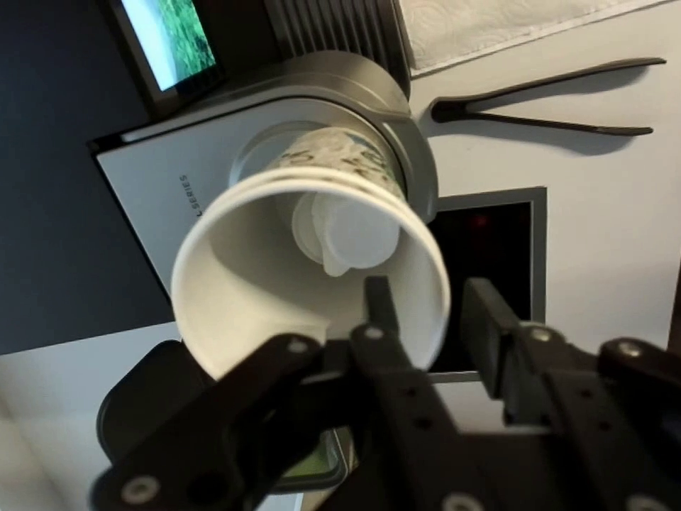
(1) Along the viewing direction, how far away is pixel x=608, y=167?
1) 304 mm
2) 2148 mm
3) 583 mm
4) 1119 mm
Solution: 3)
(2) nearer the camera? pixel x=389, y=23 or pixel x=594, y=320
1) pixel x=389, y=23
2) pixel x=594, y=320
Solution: 1)
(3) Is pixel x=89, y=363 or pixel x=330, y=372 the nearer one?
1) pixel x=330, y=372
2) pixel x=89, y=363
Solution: 1)
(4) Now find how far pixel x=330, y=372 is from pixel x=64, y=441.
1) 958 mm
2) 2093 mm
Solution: 1)
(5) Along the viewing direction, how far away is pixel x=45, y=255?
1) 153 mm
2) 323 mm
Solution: 2)
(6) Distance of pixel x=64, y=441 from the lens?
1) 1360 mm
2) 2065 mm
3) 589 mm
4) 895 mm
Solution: 4)
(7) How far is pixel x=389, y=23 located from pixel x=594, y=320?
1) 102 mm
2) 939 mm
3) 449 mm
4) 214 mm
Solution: 3)
